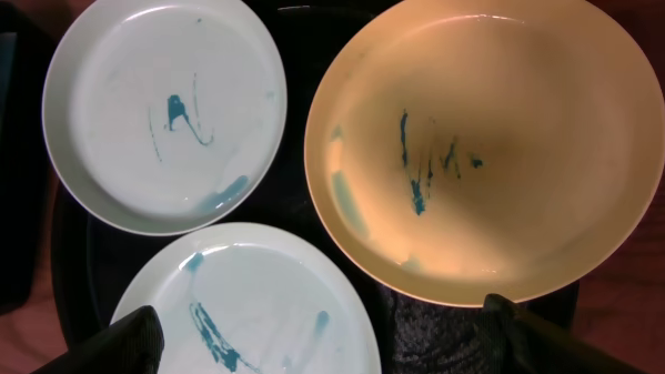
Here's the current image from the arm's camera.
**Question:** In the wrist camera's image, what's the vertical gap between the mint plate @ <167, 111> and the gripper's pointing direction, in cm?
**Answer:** Up by 1.7 centimeters.

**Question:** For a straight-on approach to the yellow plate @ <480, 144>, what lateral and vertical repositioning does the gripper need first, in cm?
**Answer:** Right by 10.1 centimeters and up by 1.1 centimeters.

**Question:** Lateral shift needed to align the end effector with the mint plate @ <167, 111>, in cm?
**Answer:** Left by 11.1 centimeters.

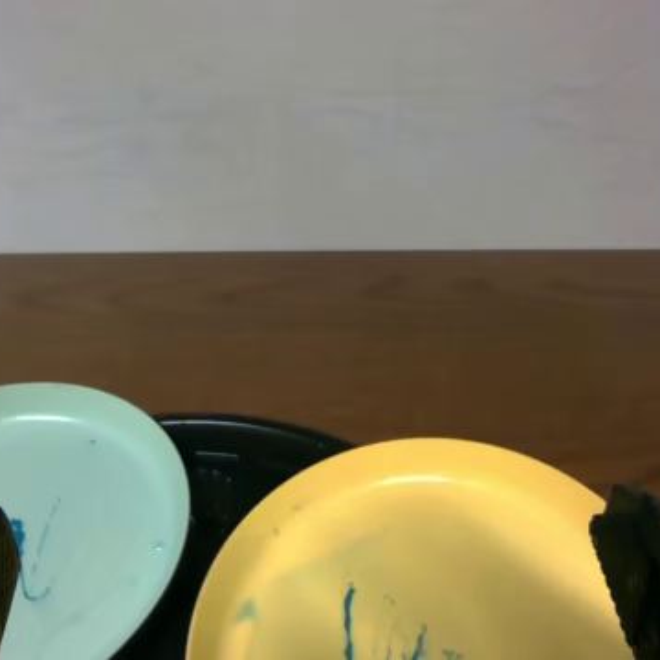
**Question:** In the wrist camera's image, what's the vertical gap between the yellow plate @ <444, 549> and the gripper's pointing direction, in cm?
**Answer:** Down by 12.9 centimeters.

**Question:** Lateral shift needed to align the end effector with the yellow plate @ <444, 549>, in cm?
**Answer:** Right by 6.8 centimeters.

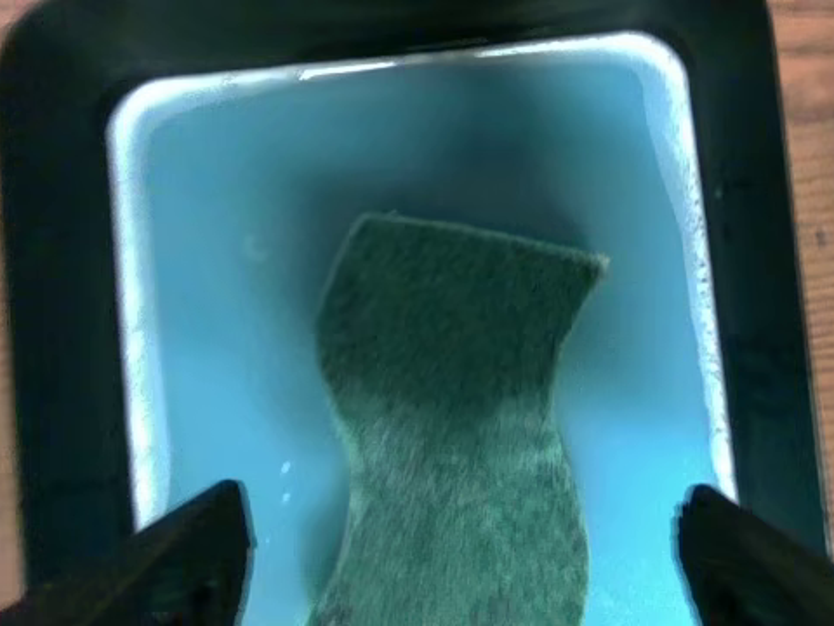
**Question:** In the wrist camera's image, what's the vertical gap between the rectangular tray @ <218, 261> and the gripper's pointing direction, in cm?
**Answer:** Up by 1.0 centimeters.

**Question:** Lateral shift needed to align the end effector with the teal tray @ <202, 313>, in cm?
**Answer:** Left by 8.0 centimeters.

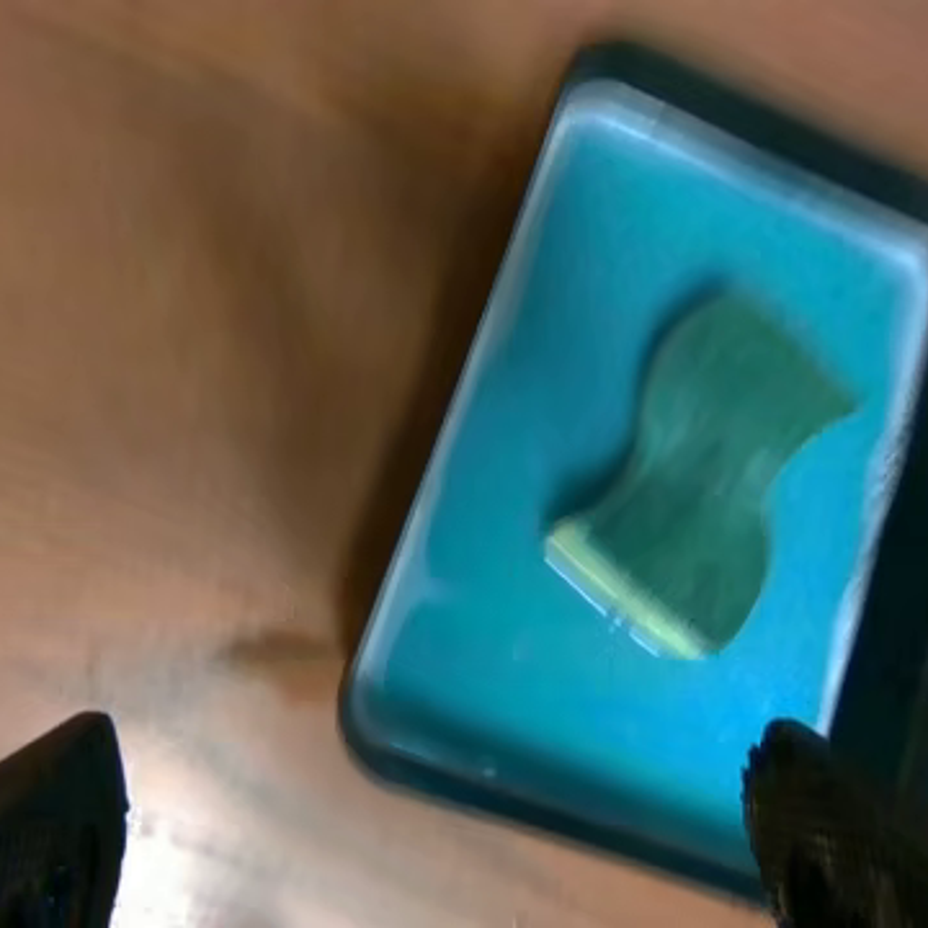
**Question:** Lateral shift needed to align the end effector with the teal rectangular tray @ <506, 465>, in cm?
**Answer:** Right by 2.5 centimeters.

